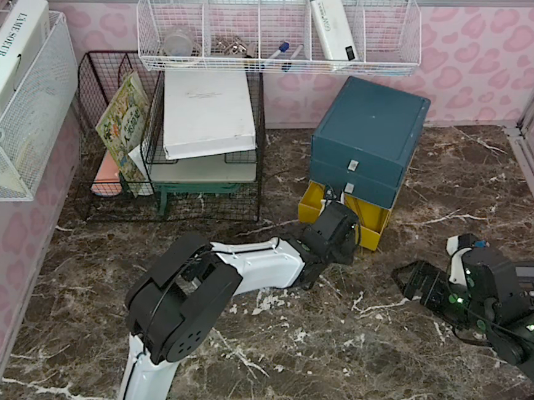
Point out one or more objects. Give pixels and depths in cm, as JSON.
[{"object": "teal drawer cabinet", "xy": [373, 130], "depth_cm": 91.5}, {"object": "white small box", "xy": [338, 40], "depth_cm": 93.9}, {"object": "green stool frame", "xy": [163, 189], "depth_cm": 97.7}, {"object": "colorful picture book", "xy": [124, 129], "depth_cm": 101.0}, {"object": "black wire file rack", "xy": [163, 144], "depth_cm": 86.4}, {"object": "white paper stack", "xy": [212, 114], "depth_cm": 91.1}]
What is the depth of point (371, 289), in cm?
93.8
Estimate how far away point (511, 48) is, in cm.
109.2
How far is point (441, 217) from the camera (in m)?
1.049
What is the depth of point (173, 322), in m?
0.514
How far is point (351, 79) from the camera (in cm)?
101.4
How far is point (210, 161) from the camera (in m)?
0.887
